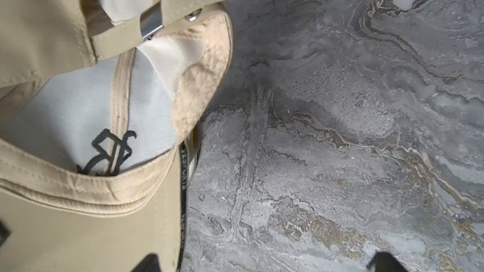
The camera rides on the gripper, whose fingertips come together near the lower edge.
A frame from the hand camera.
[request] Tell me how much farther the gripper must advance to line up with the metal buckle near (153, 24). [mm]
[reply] 110
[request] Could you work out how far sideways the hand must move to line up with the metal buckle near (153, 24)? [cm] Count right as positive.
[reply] -7
